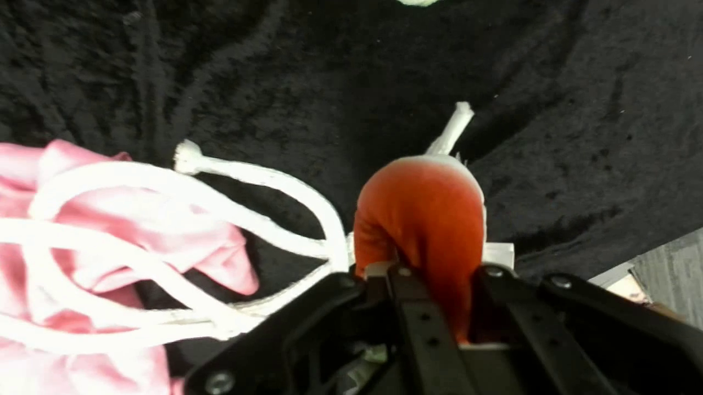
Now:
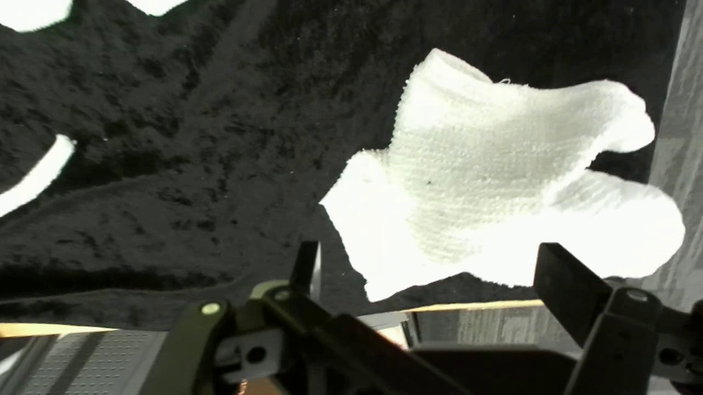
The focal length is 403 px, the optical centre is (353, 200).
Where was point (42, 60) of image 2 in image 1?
[432, 35]
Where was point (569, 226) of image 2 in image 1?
out of view
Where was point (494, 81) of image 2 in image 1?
out of view
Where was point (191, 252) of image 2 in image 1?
[583, 192]
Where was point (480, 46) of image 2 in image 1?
out of view
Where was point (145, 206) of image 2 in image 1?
[534, 157]
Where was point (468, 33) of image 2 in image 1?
out of view
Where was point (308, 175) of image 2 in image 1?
out of view
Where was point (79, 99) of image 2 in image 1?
[468, 62]
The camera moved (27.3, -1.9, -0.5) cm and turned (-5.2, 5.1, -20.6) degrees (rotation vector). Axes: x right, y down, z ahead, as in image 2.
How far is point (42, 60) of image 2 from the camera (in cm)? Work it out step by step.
Same point in image 1: (432, 35)
Lens distortion: small
With the camera's turn undone = (432, 35) rotated by (5.2, -5.1, 20.6) degrees = (459, 29)
Disparity in x = 459 - 42 = 417 px
Pixels from centre = 459 - 353 = 106 px
Depth = (focal length * move right - pixels from centre * move ahead) / disparity = (403 * 27.3 - 106 * (-0.5)) / 417 = (11001.9 - (-53)) / 417 = 11054.9 / 417 = 26.5 cm
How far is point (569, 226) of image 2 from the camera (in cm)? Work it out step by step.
Same point in image 1: out of view, so can't triangulate
Depth ~ 24.1 cm
